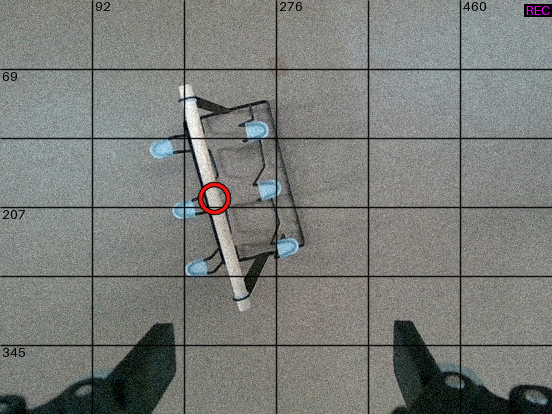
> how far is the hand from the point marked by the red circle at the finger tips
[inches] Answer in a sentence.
The gap is 9.4 inches.
